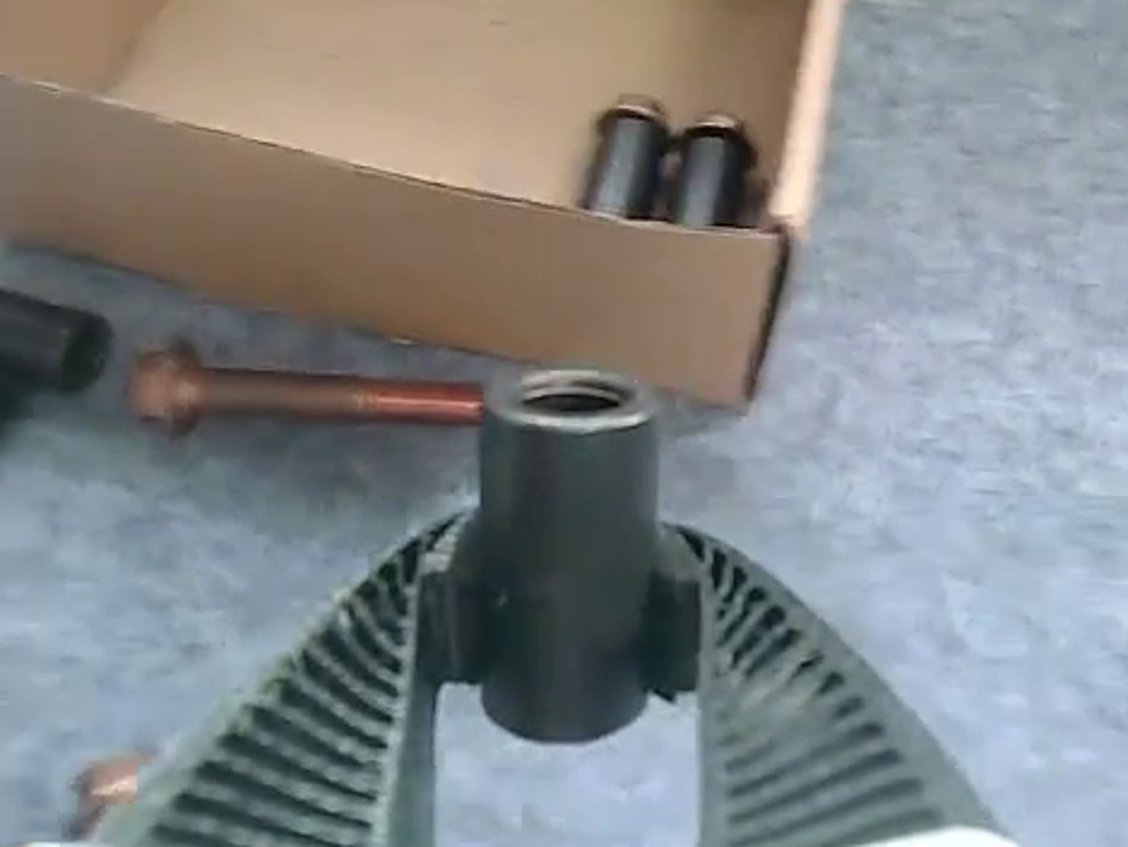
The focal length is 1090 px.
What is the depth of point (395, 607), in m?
0.107
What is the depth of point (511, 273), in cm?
21.1
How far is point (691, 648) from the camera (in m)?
0.113
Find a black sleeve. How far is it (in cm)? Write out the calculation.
Position in the image: (568, 489)
Edge pixels: (553, 742), (572, 370)
Size in the image = √((572 - 553)² + (742 - 370)²) = 372 px
Real size ≈ 3.9 cm
Distance from the camera = focal length · real size / size in the image = 1090 · 3.9 / 372 = 11.4 cm
